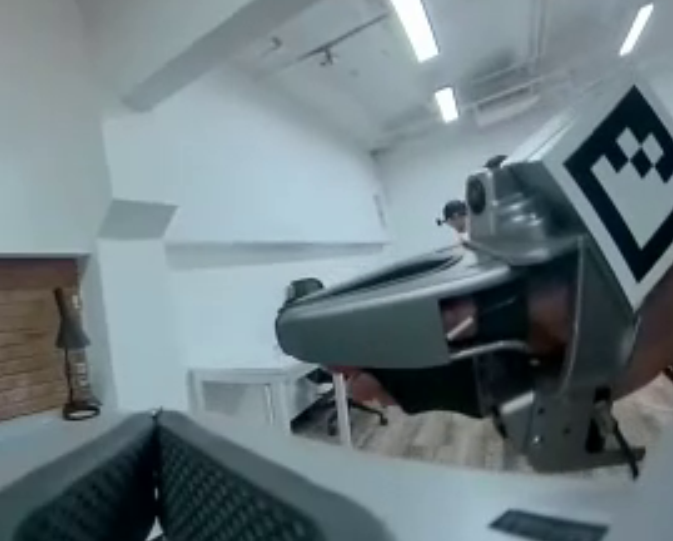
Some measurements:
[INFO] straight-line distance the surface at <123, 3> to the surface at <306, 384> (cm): 303
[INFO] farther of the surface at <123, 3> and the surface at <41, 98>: surface at <123, 3>
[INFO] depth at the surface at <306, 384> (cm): 327
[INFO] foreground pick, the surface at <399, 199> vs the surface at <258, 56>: surface at <258, 56>
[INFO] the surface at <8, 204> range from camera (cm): 100
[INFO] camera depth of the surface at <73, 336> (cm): 112
